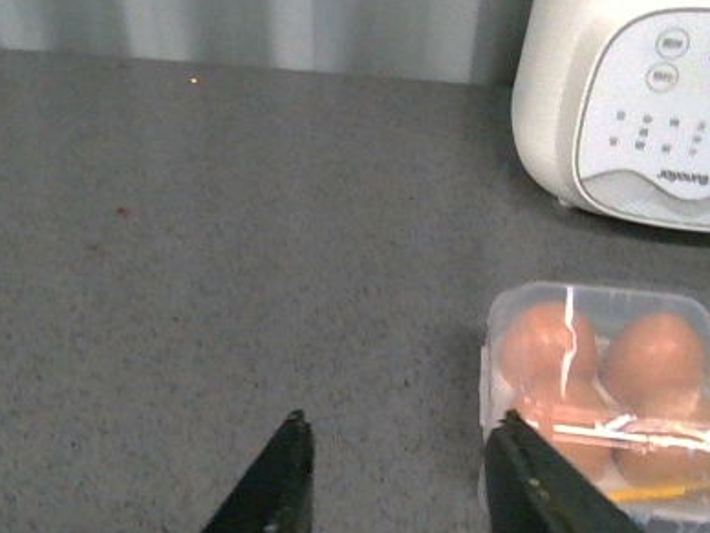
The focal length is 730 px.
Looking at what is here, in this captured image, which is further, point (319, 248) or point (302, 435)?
point (319, 248)

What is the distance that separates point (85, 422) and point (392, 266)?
0.203 m

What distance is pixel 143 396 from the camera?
345 mm

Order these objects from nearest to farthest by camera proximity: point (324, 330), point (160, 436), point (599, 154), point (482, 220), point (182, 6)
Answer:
point (160, 436), point (324, 330), point (599, 154), point (482, 220), point (182, 6)

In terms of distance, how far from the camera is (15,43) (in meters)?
0.735

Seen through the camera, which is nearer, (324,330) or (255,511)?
(255,511)

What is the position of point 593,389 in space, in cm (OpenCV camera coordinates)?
(9.4, 4.8, 28.8)

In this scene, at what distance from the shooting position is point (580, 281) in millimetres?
449

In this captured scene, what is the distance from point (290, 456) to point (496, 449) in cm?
2.7

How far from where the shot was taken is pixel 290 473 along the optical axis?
0.271 ft

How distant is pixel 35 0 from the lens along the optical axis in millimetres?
709

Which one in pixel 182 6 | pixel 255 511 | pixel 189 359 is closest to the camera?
pixel 255 511

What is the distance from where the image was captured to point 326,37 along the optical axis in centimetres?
70.9

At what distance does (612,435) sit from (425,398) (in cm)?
10.5

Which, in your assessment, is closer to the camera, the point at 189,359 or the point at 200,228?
the point at 189,359

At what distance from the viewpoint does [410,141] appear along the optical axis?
1.993 ft

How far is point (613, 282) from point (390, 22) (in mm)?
366

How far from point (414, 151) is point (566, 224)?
0.473ft

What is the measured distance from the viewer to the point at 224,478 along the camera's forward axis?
0.308 m

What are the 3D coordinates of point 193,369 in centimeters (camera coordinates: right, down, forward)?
(-8.1, 5.1, 36.4)

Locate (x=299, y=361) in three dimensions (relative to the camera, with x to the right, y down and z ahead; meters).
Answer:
(-0.029, 0.049, 0.373)

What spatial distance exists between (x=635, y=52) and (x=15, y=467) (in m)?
0.385

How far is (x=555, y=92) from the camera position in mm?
465
